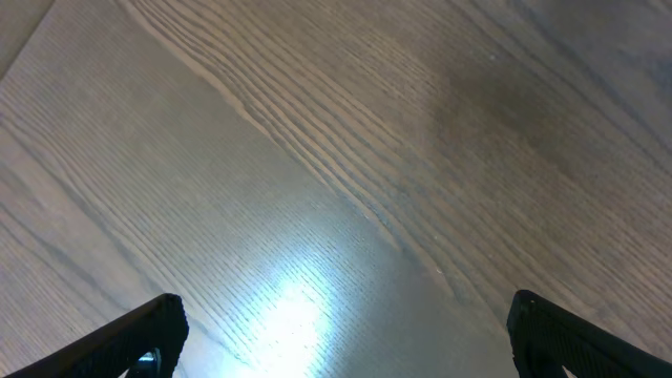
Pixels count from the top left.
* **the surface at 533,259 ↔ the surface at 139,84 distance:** 422 mm
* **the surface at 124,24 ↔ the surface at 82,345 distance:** 402 mm
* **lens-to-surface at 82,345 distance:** 65 mm
